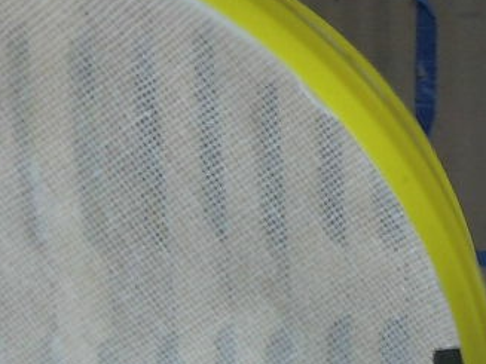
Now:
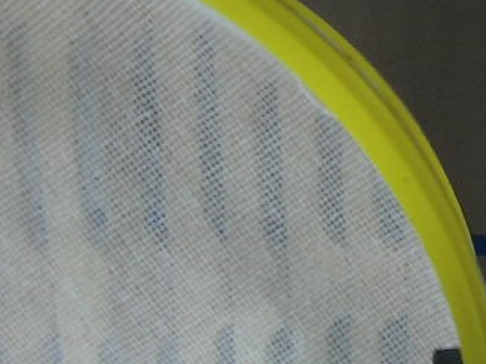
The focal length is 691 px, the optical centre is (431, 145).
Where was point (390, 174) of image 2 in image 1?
moved
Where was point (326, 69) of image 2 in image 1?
moved
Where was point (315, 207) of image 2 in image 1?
moved
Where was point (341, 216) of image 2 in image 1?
moved
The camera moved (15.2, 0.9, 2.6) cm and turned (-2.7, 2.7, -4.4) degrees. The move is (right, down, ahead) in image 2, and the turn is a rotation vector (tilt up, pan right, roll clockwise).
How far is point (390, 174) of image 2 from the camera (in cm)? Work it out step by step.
Match in image 1: it moved, so can't triangulate
Estimated depth ≈ 12.5 cm
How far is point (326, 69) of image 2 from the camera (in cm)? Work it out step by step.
Match in image 1: it moved, so can't triangulate
Estimated depth ≈ 12.1 cm
